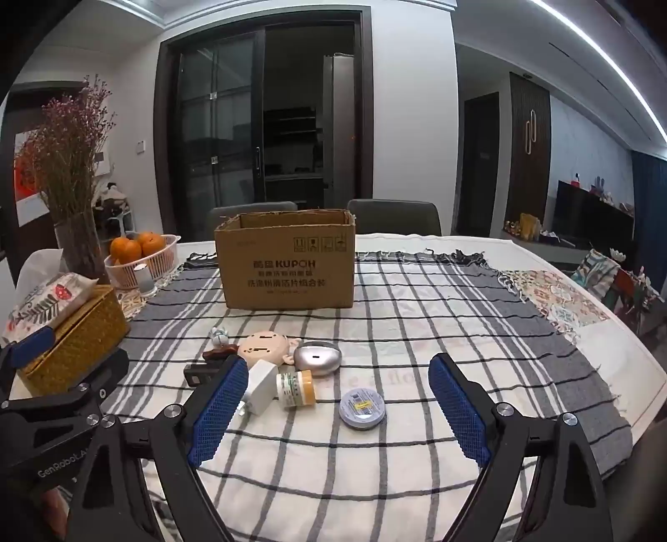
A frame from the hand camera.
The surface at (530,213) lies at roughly 232.2 cm from the camera.
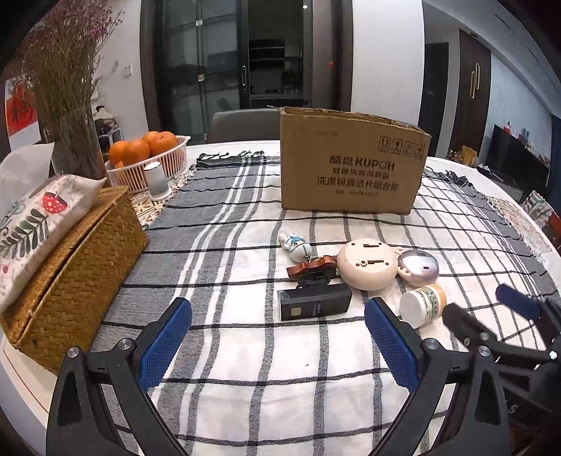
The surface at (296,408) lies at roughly 13.3 cm from the camera.
